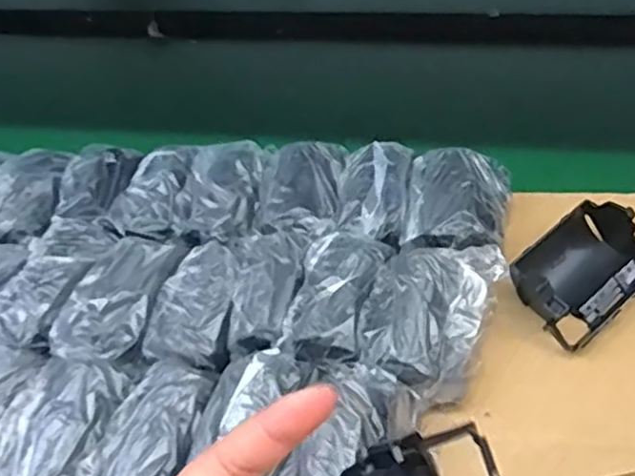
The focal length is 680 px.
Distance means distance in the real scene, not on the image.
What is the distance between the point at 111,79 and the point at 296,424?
84.4 cm

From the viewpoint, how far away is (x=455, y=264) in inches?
13.87

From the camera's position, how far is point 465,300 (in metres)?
0.346

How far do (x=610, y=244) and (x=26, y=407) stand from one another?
0.310 meters

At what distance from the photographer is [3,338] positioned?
0.396 meters

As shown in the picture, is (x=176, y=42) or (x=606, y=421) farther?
(x=176, y=42)

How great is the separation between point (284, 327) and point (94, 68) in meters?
0.719

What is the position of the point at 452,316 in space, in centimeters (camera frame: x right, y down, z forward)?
(6.9, 3.9, 34.1)

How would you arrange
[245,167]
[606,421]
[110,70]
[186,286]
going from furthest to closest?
1. [110,70]
2. [245,167]
3. [186,286]
4. [606,421]

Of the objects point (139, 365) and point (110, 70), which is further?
point (110, 70)

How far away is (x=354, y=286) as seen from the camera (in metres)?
0.355

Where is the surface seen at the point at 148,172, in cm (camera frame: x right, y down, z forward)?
(-10.3, -4.2, 45.3)

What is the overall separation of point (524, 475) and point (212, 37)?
0.648 m

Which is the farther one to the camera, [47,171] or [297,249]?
[47,171]

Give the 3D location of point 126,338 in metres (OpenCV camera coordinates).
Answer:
(-0.095, 0.050, 0.378)

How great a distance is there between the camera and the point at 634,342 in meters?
0.334

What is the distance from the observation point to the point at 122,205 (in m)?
0.441

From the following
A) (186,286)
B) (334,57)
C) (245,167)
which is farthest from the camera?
(334,57)

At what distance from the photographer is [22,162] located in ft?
1.575

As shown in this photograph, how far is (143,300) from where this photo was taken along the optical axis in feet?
1.273

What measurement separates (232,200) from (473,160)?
0.472 ft

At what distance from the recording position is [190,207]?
0.428 m

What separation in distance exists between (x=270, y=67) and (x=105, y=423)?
0.571 meters
